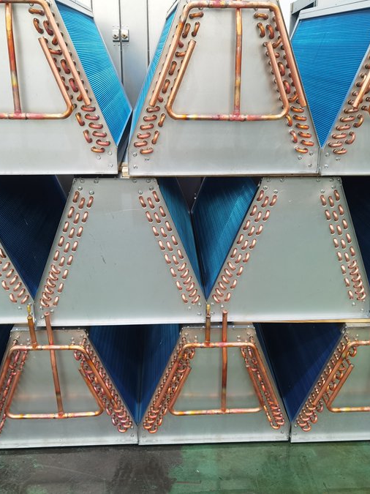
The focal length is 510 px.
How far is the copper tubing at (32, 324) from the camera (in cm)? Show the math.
Edge pixels: (28, 304), (35, 350)
Physical size ≈ 14.9 cm
Size in pixels = √((35 - 28)² + (350 - 304)²) = 47 px
Distance from the camera = focal length × physical size / size in pixels = 510 × 14.9 / 47 = 161.7 cm
